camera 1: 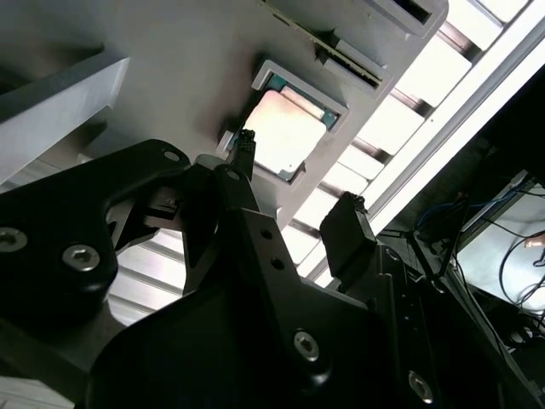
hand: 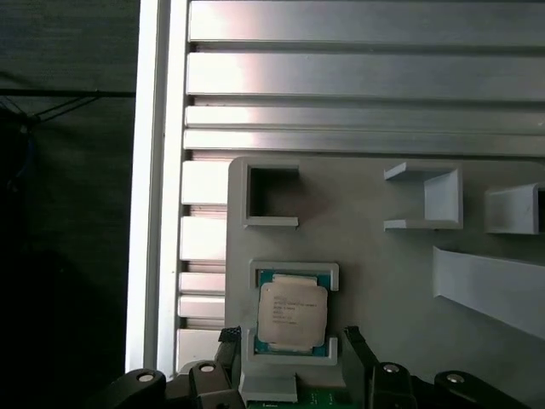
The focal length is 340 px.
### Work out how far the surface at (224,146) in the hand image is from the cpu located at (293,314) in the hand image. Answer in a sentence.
As the crow flies, the surface at (224,146) in the hand image to the cpu located at (293,314) in the hand image is 12.5 cm.

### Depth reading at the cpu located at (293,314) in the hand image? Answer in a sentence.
The distance between the lens and the cpu located at (293,314) in the hand image is 21.4 cm.

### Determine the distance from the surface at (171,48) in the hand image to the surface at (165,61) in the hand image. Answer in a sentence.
The surface at (171,48) in the hand image and the surface at (165,61) in the hand image sit about 1.0 cm from each other.

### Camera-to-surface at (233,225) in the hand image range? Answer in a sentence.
Seen from the camera, the surface at (233,225) in the hand image lies at a depth of 23.5 cm.

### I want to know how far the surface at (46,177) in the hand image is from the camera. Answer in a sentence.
The distance between the lens and the surface at (46,177) in the hand image is 111.6 cm.

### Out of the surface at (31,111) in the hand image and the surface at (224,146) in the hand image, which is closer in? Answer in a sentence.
The nearer to the camera, of the surface at (31,111) in the hand image and the surface at (224,146) in the hand image, is the surface at (224,146) in the hand image.

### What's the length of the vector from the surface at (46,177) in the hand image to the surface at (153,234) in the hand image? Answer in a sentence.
The distance of the surface at (46,177) in the hand image from the surface at (153,234) in the hand image is about 110.3 cm.

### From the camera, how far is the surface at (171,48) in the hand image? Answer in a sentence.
The surface at (171,48) in the hand image is at a depth of 24.8 cm.

